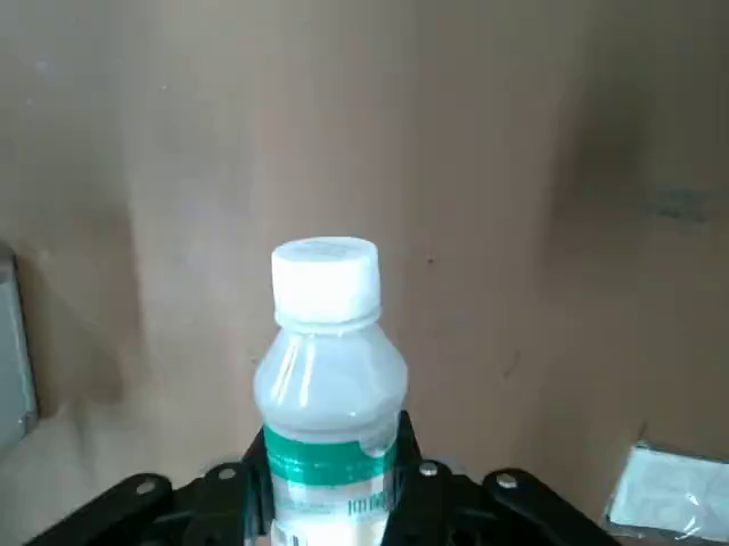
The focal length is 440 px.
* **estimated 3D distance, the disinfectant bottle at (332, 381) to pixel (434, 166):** 21.0cm
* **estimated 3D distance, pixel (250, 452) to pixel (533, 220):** 23.8cm
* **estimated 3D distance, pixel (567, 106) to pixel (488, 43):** 6.2cm
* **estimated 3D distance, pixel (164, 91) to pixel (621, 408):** 39.1cm
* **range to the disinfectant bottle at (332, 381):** 11.0cm
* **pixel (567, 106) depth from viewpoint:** 27.1cm
